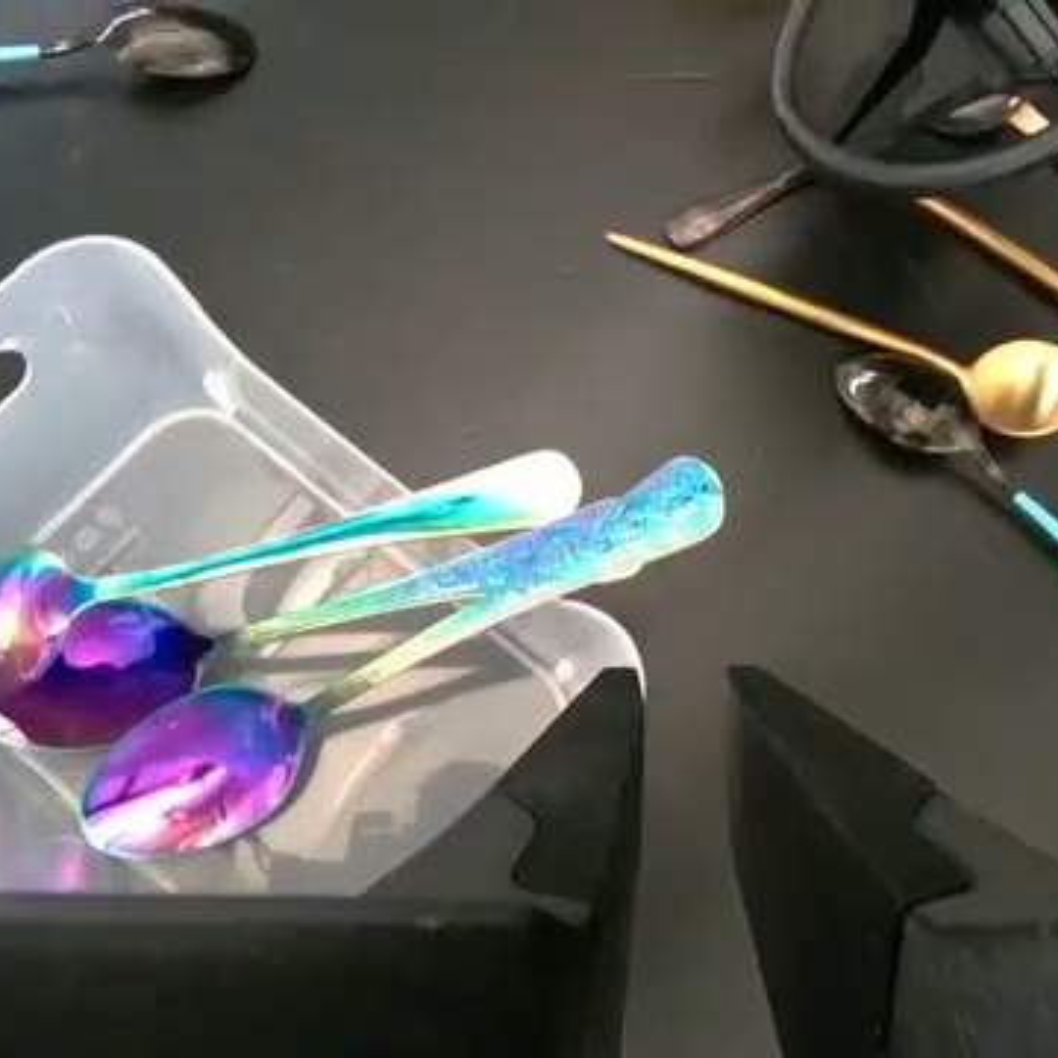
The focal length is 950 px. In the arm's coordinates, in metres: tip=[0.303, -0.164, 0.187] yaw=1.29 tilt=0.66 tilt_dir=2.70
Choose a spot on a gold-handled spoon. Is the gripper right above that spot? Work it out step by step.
Gold-handled spoon: pixel (1027, 380)
Where the gripper would land: (546, 783)
Error right in the image ≈ 0.164 m
Error up in the image ≈ 0.136 m
Image right, in the arm's axes = (cos(yaw), sin(yaw)) = (cos(1.29), sin(1.29)) = (0.277, 0.961)
Image up, in the arm's axes = (-sin(yaw), cos(yaw)) = (-0.961, 0.277)
Move = error right · image right + error up · image up = 0.164 · (0.277, 0.961) + 0.136 · (-0.961, 0.277) = (-0.085, 0.195) m
Target = tip + move = (0.303, -0.164) + (-0.085, 0.195) = (0.218, 0.031) m
Distance to move = √((-0.085)² + 0.195²) = 0.213 m
Lined up (within 0.02 m)? 0.213 ≥ 0.02, so no
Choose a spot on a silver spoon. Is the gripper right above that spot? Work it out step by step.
Silver spoon: pixel (177, 42)
Where the gripper would land: (546, 783)
Error right in the image ≈ -0.141 m
Error up in the image ≈ 0.265 m
Image right, in the arm's axes = (cos(yaw), sin(yaw)) = (cos(1.29), sin(1.29)) = (0.277, 0.961)
Image up, in the arm's axes = (-sin(yaw), cos(yaw)) = (-0.961, 0.277)
Move = error right · image right + error up · image up = -0.141 · (0.277, 0.961) + 0.265 · (-0.961, 0.277) = (-0.294, -0.062) m
Target = tip + move = (0.303, -0.164) + (-0.294, -0.062) = (0.009, -0.226) m
Distance to move = √((-0.294)² + (-0.062)²) = 0.300 m
Lined up (within 0.02 m)? 0.300 ≥ 0.02, so no
